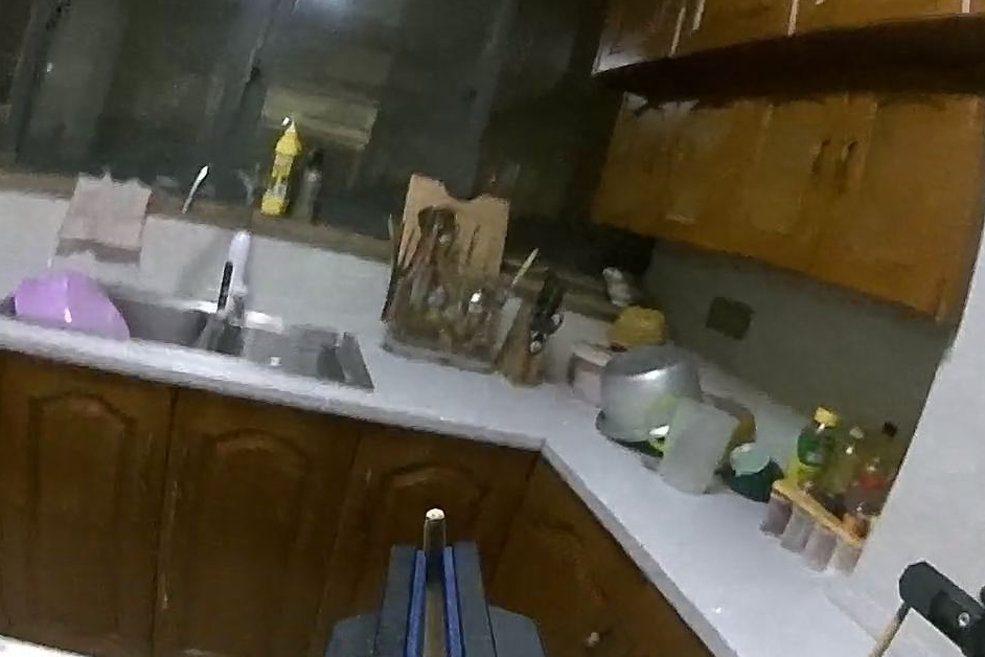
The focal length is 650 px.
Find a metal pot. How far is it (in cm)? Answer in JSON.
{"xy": [641, 382], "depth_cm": 129.4}
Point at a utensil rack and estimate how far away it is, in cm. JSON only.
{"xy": [458, 298], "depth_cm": 154.4}
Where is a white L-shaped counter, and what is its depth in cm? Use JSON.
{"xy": [667, 539], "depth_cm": 93.3}
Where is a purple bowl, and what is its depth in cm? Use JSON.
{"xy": [71, 300], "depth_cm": 120.1}
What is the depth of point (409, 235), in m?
1.514
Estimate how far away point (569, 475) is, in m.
1.149
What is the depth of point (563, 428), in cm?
138.0
